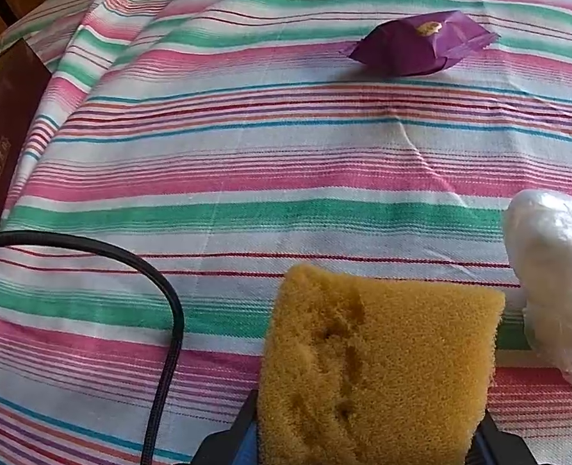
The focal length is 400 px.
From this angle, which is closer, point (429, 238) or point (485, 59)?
point (429, 238)

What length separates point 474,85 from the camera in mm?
177

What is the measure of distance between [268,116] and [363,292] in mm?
122

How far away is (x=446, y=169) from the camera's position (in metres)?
0.155

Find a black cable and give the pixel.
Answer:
(45, 239)

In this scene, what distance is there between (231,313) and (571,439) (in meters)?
0.129

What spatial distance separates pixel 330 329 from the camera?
10.0cm

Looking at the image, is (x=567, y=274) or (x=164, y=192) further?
(x=164, y=192)

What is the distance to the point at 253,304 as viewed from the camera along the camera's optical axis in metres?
0.143

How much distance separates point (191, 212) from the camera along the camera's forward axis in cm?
17.3

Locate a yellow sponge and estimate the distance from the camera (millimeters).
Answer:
[372, 390], 89 millimeters

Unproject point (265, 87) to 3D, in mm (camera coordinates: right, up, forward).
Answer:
(-13, 79, 206)

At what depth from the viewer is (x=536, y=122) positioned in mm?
157

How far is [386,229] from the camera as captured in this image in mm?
147

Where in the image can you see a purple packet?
[420, 41]

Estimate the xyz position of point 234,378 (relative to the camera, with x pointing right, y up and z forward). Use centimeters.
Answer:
(-1.9, -5.0, 13.0)

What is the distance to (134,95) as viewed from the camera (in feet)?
0.742

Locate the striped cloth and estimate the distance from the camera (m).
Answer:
(298, 153), 0.176 m

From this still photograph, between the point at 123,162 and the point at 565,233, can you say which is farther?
the point at 123,162

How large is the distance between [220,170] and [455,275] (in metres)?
0.113

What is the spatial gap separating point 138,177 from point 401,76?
0.143 metres
